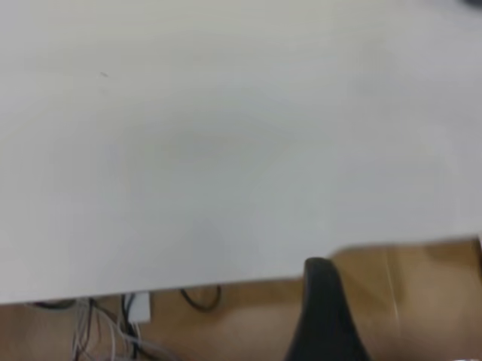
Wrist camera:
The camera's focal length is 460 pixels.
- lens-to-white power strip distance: 129.0 cm
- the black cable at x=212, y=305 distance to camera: 129.8 cm
